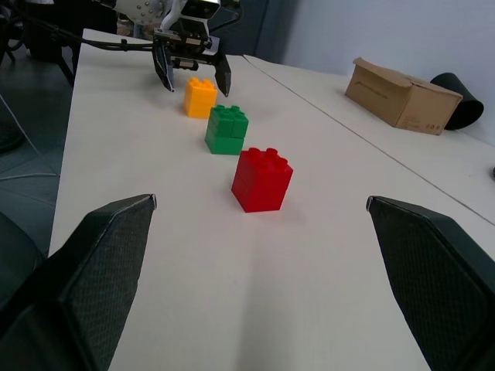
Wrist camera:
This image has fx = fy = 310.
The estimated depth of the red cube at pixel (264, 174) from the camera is 22 cm.
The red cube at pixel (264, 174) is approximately 4 cm in width.
